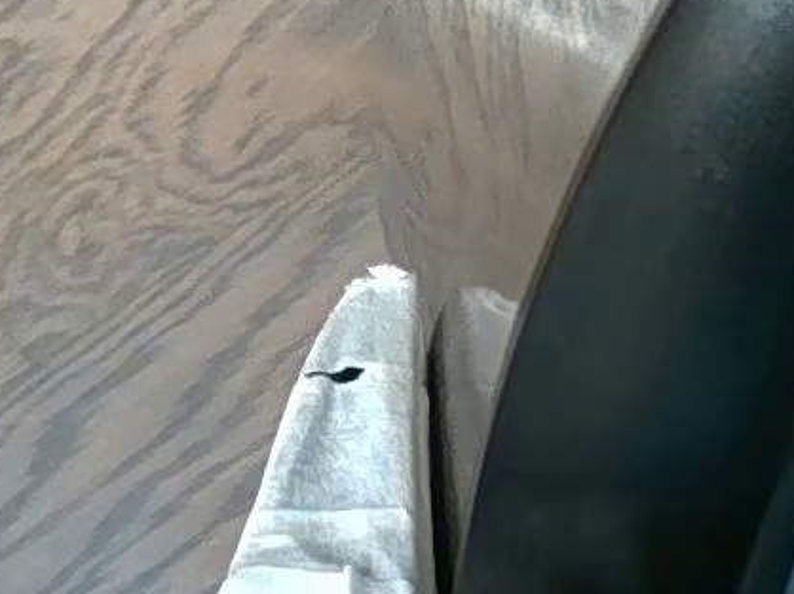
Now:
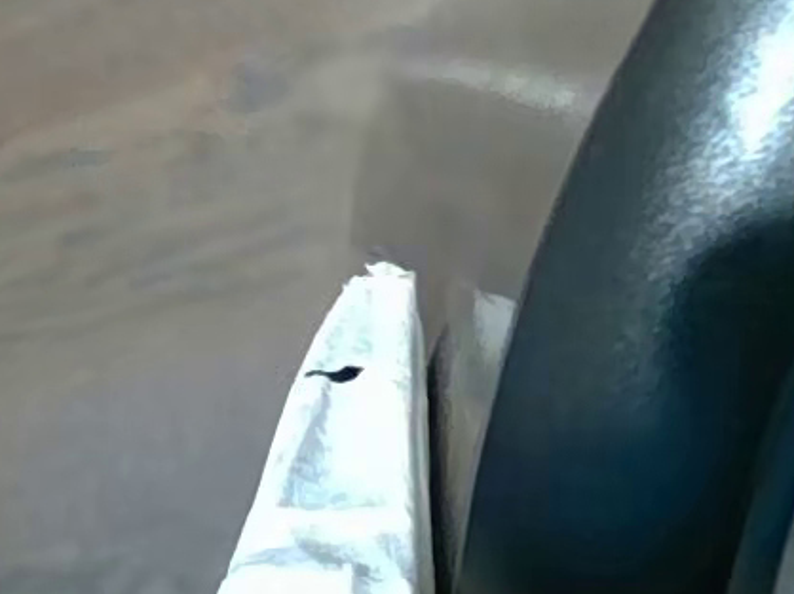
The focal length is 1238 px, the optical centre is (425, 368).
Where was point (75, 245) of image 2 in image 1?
out of view
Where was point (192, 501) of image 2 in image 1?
out of view
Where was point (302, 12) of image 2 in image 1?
out of view
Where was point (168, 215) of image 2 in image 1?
out of view
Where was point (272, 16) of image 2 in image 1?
out of view
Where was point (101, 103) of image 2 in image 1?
out of view
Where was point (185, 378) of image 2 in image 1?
out of view
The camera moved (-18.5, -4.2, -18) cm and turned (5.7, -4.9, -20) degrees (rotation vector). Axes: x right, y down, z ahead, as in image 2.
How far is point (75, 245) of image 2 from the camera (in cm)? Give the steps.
Same point in image 1: out of view, so can't triangulate
Depth by eye ≈ 77.8 cm
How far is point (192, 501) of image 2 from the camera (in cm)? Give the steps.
Same point in image 1: out of view, so can't triangulate
Depth by eye ≈ 79.0 cm
